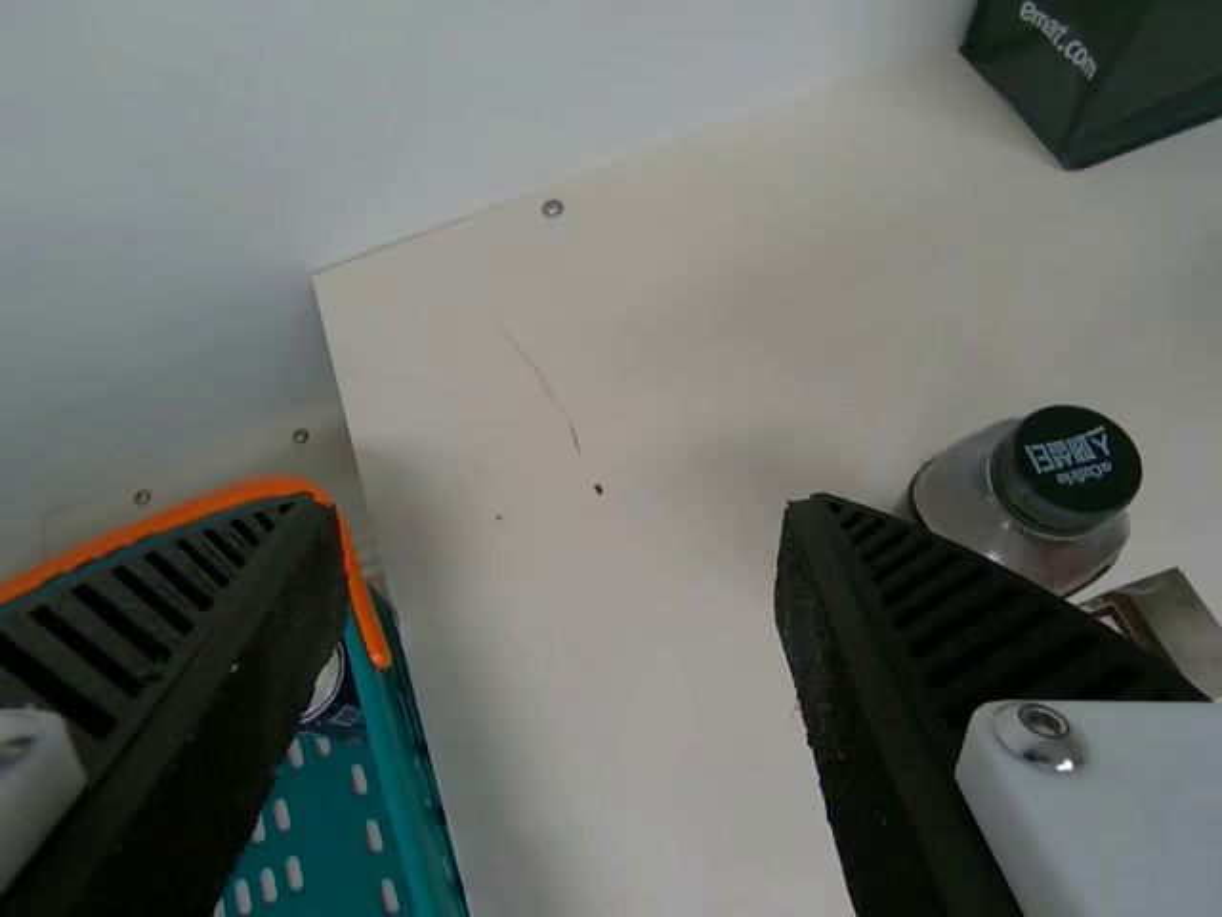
Planning a pinch grasp on the black bottle cap: how wide is it?
Answer: 4.2 centimetres
Tell me which of the black bottle cap and the can sits nearer to the lens.
Answer: the black bottle cap
